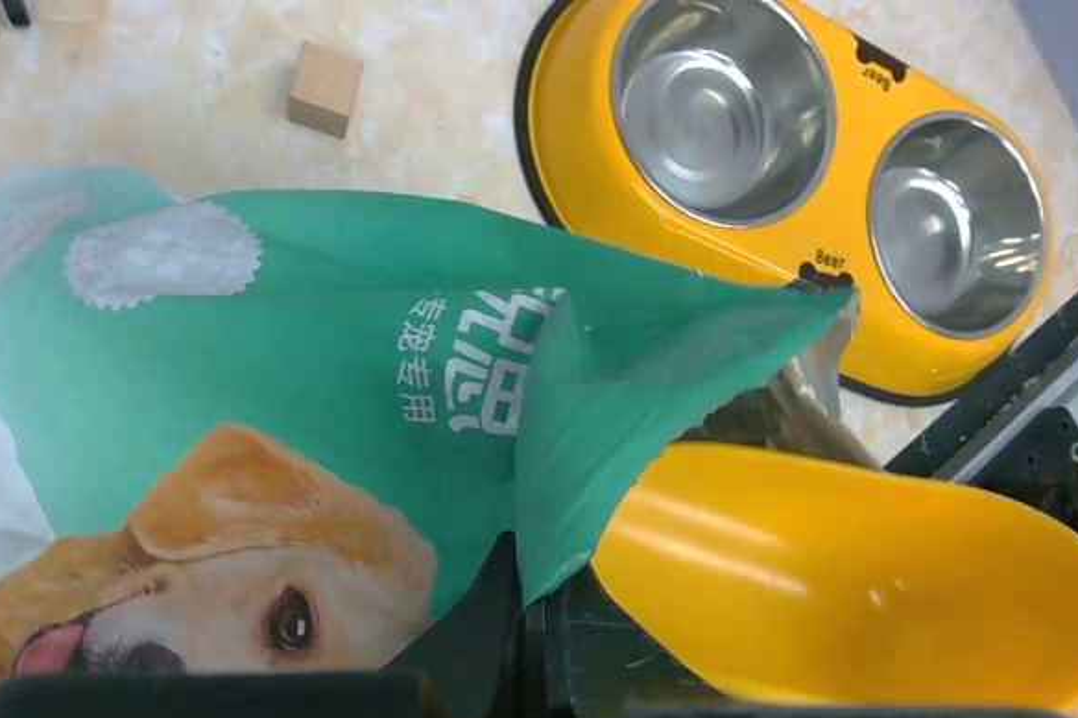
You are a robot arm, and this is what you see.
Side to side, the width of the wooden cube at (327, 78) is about 2.9 cm.
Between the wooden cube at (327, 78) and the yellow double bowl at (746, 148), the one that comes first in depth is the wooden cube.
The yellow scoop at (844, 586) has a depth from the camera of 19.4 cm.
